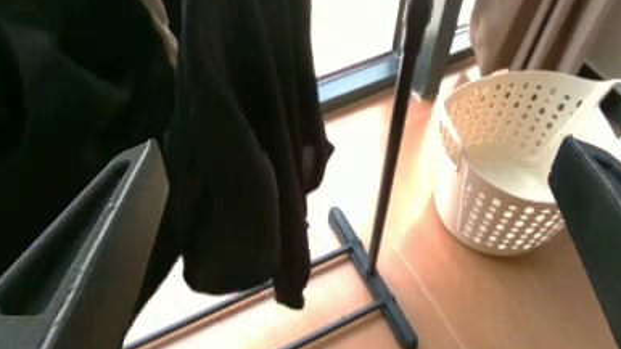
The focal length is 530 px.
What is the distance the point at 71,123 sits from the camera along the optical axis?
0.345m

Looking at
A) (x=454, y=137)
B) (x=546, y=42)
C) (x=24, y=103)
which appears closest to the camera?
(x=24, y=103)

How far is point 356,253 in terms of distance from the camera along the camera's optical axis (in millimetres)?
1315

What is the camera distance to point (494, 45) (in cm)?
159.5

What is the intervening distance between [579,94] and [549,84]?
0.074 meters

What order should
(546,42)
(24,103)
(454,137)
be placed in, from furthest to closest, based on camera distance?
(546,42) → (454,137) → (24,103)

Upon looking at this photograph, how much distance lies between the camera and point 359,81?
1.680m

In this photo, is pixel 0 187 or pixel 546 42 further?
pixel 546 42

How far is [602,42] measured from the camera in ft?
4.928

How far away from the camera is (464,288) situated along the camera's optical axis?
1.282 metres

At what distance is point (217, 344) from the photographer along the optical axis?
1214 millimetres

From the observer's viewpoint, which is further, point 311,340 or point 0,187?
point 311,340

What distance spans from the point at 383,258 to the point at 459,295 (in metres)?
0.206

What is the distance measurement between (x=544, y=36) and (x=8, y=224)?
4.812 feet

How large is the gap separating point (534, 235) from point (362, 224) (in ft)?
1.421

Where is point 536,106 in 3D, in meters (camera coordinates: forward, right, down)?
(1.330, 0.580, -0.173)

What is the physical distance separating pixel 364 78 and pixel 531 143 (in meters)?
0.559

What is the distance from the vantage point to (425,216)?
55.83 inches

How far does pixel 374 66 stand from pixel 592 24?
649 mm

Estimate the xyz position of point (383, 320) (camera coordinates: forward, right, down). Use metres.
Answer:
(1.236, 0.174, 0.347)

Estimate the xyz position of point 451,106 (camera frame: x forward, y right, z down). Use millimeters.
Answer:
(1251, 337, -162)

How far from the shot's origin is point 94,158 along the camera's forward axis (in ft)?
1.223

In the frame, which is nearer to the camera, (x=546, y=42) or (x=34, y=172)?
(x=34, y=172)
